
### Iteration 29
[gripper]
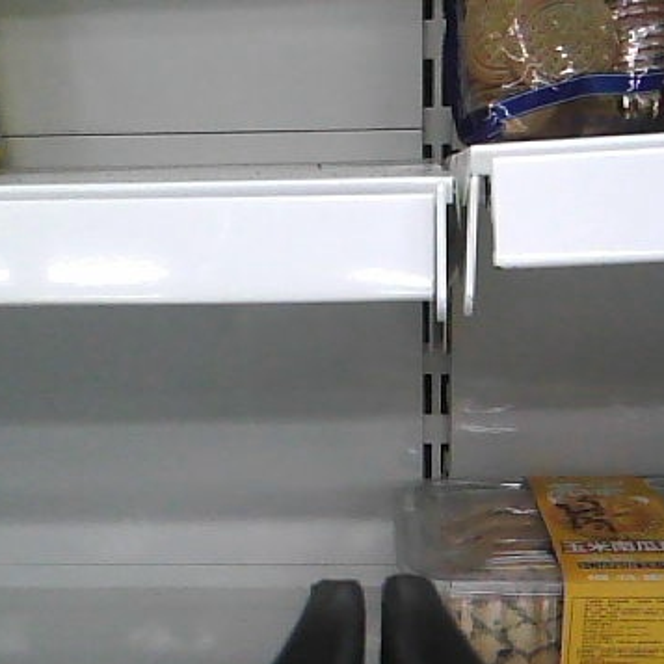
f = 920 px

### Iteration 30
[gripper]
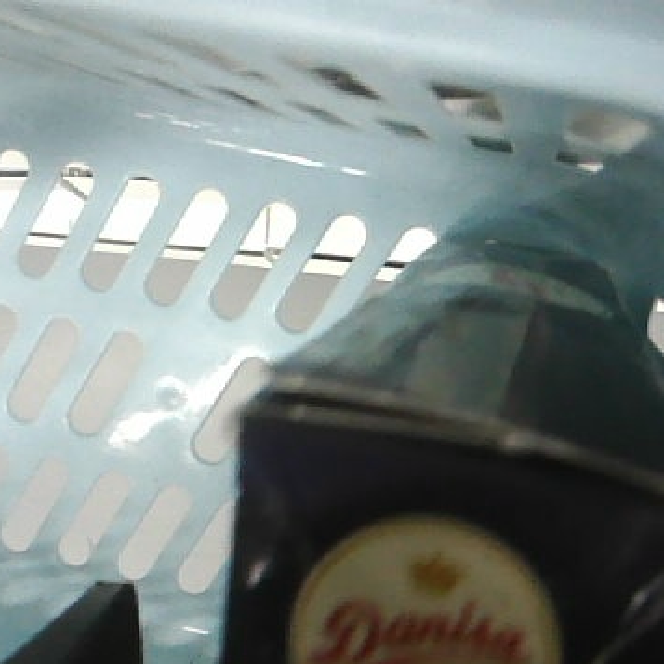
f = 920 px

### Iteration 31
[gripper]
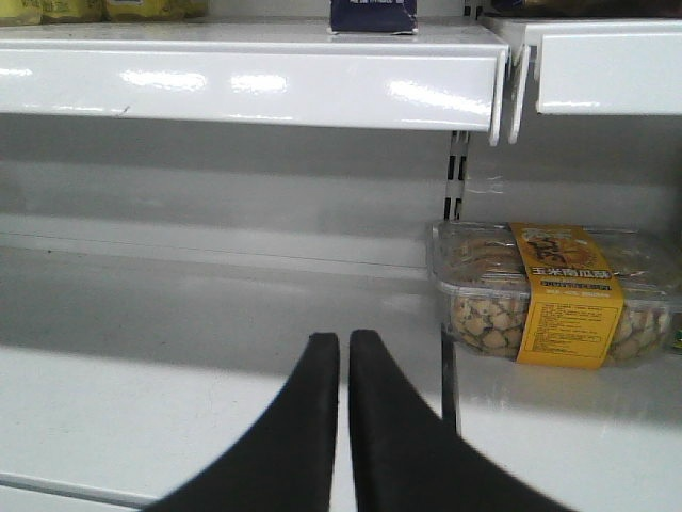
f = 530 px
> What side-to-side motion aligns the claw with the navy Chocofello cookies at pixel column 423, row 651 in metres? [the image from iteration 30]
right 0.005 meters
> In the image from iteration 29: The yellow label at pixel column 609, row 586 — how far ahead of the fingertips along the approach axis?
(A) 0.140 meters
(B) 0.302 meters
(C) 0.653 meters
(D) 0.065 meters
(B)
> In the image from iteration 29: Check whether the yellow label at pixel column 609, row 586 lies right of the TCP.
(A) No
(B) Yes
(B)
